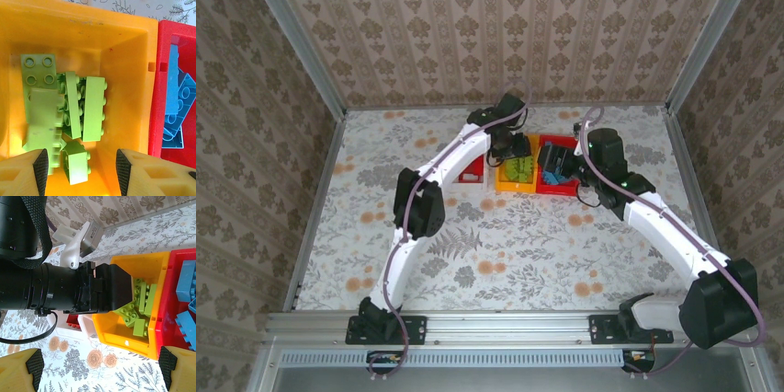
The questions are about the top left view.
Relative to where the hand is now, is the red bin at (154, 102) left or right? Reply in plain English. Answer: From what I can see, right.
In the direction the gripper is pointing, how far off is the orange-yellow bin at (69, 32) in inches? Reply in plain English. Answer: Approximately 2.3 inches.
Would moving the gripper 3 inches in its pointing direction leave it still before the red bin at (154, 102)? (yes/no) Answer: No
